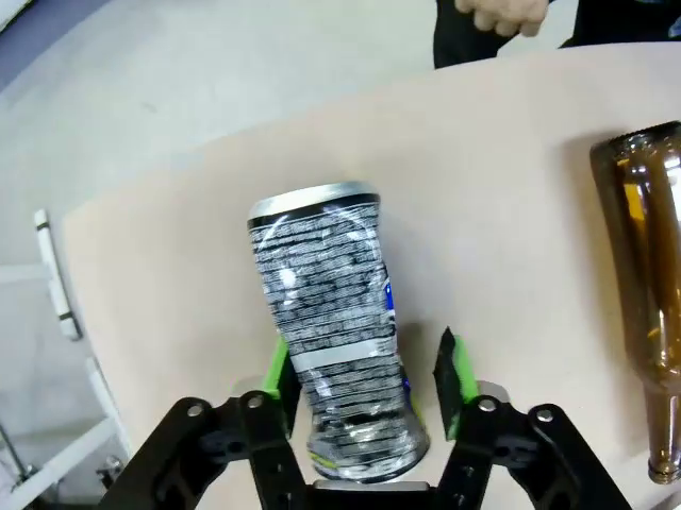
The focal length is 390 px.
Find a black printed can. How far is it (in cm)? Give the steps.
Location: (320, 265)
Endpoints: (287, 346), (395, 324)
Apparent size = √((395 - 287)² + (346 - 324)²) = 110 px
Real size ≈ 3.7 cm
Distance = focal length · real size / apparent size = 390 · 3.7 / 110 = 13.1 cm
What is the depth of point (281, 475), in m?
0.079
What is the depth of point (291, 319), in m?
0.126
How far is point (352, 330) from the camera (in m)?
0.126
